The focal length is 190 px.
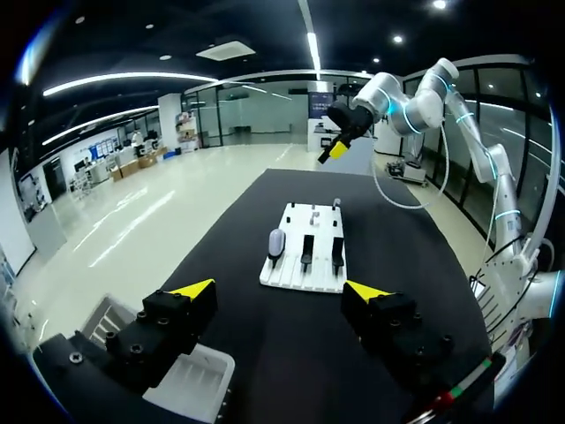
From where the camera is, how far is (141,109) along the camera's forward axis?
411.9cm

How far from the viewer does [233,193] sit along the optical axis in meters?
2.393

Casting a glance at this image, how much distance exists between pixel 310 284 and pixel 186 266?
0.847 ft

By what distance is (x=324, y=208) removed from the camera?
540 millimetres

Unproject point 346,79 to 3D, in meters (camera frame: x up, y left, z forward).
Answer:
(3.652, -1.642, 3.813)

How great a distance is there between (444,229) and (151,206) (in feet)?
12.731

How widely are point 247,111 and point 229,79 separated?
1.209 metres

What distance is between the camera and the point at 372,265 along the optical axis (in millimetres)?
337

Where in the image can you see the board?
[291,278]

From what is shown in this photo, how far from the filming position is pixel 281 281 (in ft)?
1.021

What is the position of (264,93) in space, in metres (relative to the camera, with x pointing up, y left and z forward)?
(3.509, 0.600, 4.507)

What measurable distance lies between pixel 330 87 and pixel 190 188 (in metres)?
4.073

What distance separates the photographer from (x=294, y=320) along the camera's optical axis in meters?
0.248

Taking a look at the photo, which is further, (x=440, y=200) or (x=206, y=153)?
(x=206, y=153)

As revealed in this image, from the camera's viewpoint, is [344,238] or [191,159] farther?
[191,159]

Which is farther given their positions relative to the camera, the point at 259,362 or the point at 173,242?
the point at 173,242

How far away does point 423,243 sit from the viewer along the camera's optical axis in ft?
1.250

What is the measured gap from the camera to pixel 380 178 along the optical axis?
786mm
